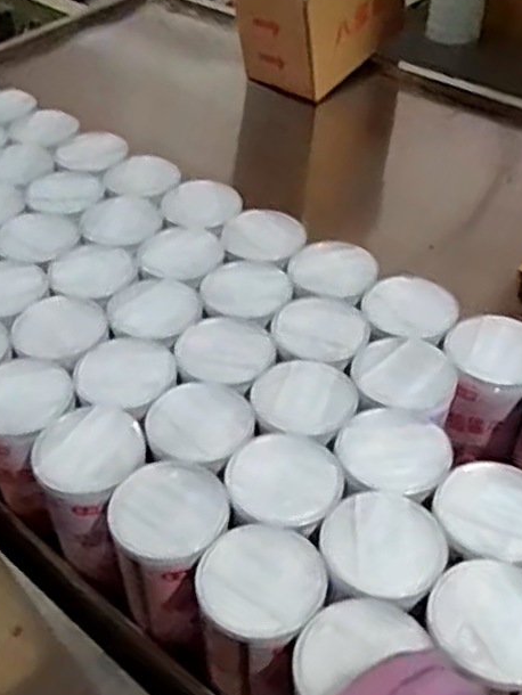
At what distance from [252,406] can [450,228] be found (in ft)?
2.78

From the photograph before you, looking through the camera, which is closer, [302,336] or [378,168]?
[302,336]

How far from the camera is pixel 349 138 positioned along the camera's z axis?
115.0 centimetres

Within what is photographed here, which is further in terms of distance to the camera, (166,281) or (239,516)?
(166,281)

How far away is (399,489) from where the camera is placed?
0.45m

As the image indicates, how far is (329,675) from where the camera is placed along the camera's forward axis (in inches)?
14.50

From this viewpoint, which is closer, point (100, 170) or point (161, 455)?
point (161, 455)

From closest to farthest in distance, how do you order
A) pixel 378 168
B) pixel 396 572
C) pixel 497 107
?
pixel 396 572
pixel 497 107
pixel 378 168

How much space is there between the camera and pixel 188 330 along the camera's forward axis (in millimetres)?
542

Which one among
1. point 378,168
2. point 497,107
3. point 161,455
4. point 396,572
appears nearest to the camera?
point 396,572

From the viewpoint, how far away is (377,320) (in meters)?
0.56

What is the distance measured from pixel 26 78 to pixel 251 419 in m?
0.83

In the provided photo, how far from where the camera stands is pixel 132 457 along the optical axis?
1.521ft

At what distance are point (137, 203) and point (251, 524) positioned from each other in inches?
12.41

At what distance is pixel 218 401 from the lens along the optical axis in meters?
0.50

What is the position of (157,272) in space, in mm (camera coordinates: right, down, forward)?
(-75, -54, 589)

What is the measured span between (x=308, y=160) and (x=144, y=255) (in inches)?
21.70

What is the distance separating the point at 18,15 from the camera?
1.66 metres

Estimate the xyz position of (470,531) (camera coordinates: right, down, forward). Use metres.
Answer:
(0.109, 0.097, 0.431)

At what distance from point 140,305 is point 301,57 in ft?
1.90

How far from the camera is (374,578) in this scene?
409mm

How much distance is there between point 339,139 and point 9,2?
905mm

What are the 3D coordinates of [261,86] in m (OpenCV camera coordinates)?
(0.000, -0.336, 1.067)
